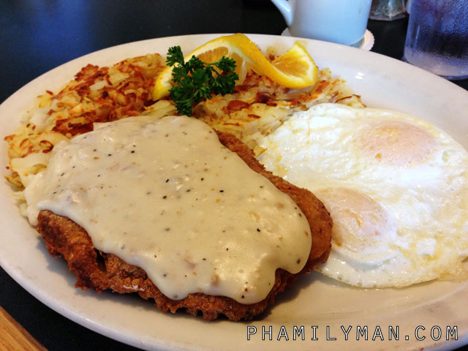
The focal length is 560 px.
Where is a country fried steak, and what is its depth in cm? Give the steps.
Location: (137, 279)
Opposite edges: (52, 255), (330, 235)
Apparent size = √((330 − 52)² + (255 − 235)²) = 279 px
Physical size ≈ 12.1 cm
Distance from the camera = focal length × physical size / apparent size = 560 × 12.1 / 279 = 24.3 cm
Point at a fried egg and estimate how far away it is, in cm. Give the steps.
Location: (379, 191)
Opposite edges: (295, 114), (466, 272)
Apparent size = √((466 − 295)² + (272 − 114)²) = 233 px
Physical size ≈ 12.1 cm
Distance from the camera = focal length × physical size / apparent size = 560 × 12.1 / 233 = 29.1 cm
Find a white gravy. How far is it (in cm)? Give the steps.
Location: (175, 206)
Opposite edges: (50, 158), (305, 259)
Apparent size = √((305 − 50)² + (259 − 158)²) = 274 px
Physical size ≈ 12.2 cm
Distance from the camera = focal length × physical size / apparent size = 560 × 12.2 / 274 = 24.9 cm
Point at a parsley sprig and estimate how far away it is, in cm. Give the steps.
Location: (198, 79)
Opposite edges: (173, 82), (237, 74)
Apparent size = √((237 − 173)² + (82 − 74)²) = 64 px
Physical size ≈ 3.7 cm
Distance from the camera = focal length × physical size / apparent size = 560 × 3.7 / 64 = 32.4 cm
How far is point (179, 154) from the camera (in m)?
0.271
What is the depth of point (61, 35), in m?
0.475
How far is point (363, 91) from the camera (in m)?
0.354
